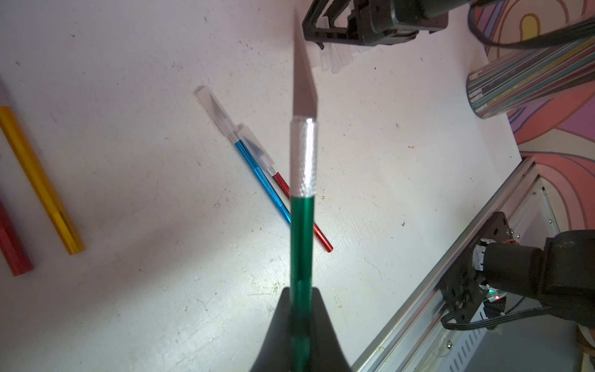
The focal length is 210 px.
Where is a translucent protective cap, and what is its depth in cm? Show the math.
Location: (265, 161)
Edges: (239, 126), (274, 174)
Size in pixels = √((274 - 239)² + (174 - 126)²) = 59 px
Real size ≈ 5.2 cm
Depth = focal length · real size / size in pixels = 210 · 5.2 / 59 = 18.5 cm
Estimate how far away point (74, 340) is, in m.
0.132
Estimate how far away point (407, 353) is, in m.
0.244
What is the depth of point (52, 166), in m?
0.135
